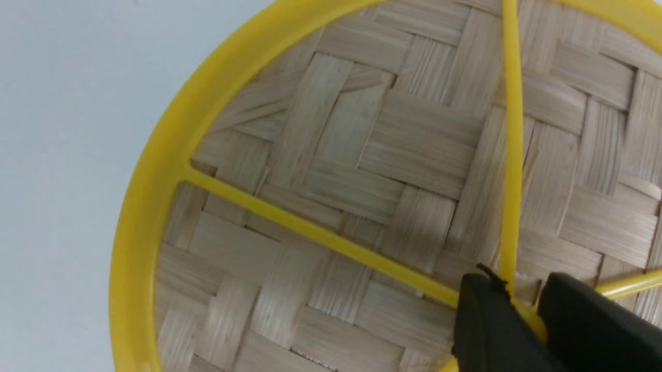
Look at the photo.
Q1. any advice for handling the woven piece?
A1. grip gently, don't crush the weave

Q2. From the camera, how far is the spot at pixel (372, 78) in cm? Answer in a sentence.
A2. The spot at pixel (372, 78) sits 13.3 centimeters from the camera.

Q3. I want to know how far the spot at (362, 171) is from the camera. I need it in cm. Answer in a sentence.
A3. From where the picture was taken, the spot at (362, 171) is about 12.9 centimeters away.

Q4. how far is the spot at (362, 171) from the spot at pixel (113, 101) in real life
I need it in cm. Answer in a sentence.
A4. In the real scene, the spot at pixel (113, 101) and the spot at (362, 171) are separated by 32.8 centimeters, point to point.

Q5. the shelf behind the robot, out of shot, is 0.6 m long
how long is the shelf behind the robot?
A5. 0.6 m

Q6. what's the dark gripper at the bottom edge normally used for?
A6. grasping and holding objects

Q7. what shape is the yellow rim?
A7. round, a curved ring

